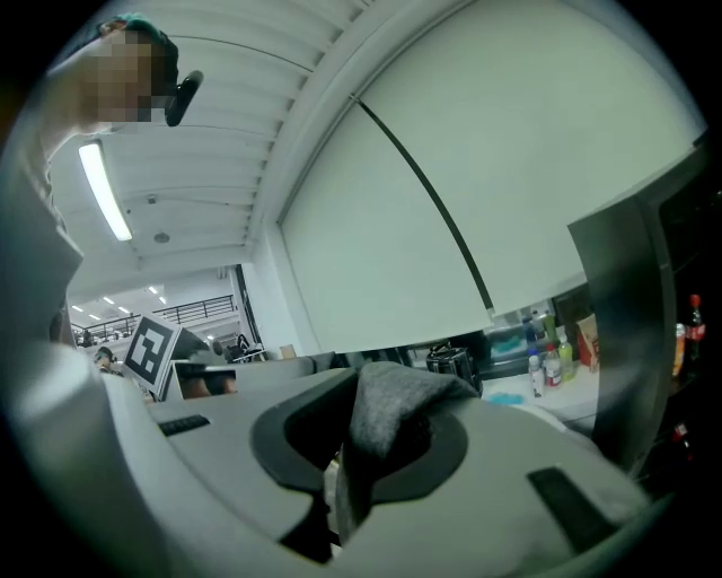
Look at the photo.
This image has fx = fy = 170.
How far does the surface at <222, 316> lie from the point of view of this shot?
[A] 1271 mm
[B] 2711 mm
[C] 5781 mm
[C] 5781 mm
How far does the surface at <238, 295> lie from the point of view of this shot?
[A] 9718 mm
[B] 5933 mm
[B] 5933 mm
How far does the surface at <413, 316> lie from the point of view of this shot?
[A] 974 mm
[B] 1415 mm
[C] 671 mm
[A] 974 mm
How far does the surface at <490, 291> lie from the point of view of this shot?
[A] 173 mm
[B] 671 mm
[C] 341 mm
[B] 671 mm
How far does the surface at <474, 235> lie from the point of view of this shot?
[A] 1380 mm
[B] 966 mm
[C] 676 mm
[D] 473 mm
[C] 676 mm
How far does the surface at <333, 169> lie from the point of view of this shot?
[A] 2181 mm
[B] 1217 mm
[B] 1217 mm
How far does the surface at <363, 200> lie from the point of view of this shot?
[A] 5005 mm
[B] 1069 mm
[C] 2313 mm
[B] 1069 mm
